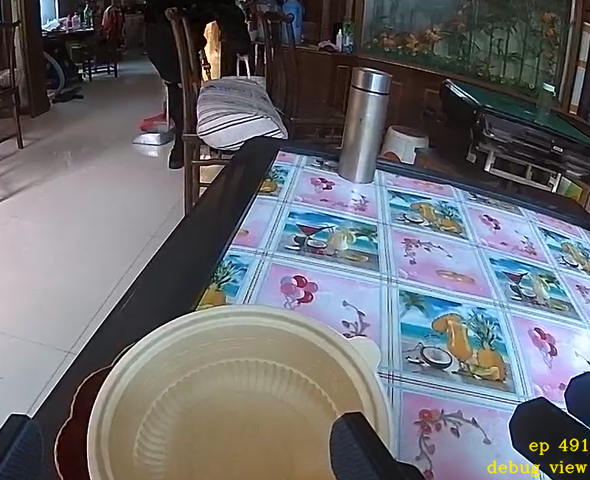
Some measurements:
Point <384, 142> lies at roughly 283.5 centimetres from the camera.
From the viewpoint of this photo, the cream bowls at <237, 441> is 22.4 centimetres away.
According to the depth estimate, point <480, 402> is 37.0 centimetres from the camera.
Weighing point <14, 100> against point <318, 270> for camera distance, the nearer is point <318, 270>.
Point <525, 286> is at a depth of 55.9 centimetres.
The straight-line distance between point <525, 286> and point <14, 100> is 359.9 centimetres.
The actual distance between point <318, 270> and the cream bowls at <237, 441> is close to 30.1 centimetres.
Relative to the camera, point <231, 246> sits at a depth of 52.4 centimetres.
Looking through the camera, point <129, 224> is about 208.6 centimetres away.
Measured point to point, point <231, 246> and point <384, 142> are 248.3 centimetres apart.
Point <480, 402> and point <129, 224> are 198.1 centimetres apart.
